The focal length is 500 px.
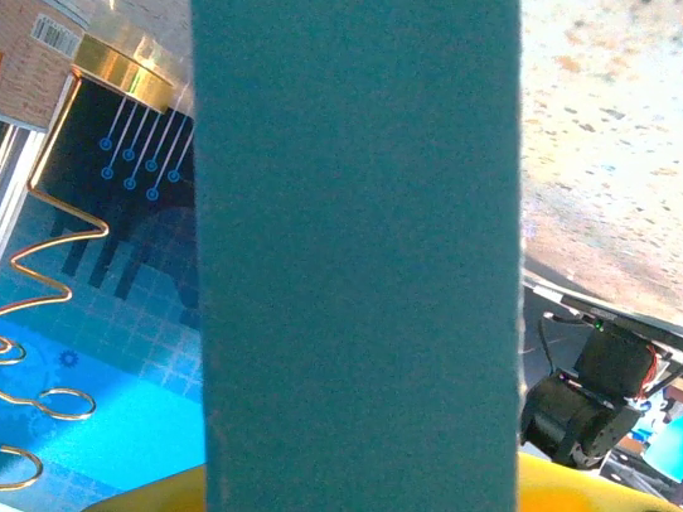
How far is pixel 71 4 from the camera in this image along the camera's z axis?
236 mm

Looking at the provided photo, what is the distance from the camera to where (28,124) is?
0.261 metres

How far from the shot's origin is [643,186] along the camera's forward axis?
9.8cm

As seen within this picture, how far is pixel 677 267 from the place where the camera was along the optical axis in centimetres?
15.3

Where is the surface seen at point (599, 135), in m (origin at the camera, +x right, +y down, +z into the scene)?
(0.046, -0.021, 0.086)

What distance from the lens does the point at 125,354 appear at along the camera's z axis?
31.45 inches

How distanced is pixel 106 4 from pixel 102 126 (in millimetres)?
640

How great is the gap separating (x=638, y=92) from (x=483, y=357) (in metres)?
0.047

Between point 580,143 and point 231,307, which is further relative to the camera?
point 580,143

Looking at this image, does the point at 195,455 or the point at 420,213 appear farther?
the point at 195,455

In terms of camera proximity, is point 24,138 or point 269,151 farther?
point 24,138

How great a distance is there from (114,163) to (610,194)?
0.787 meters

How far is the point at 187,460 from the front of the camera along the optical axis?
813mm

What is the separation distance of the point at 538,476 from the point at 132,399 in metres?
0.845

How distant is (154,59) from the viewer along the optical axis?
0.939 feet

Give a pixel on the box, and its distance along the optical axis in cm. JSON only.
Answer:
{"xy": [359, 260], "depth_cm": 4.3}

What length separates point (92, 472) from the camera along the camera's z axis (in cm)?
81.2

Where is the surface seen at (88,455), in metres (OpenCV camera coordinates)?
(-0.414, 0.328, 0.810)
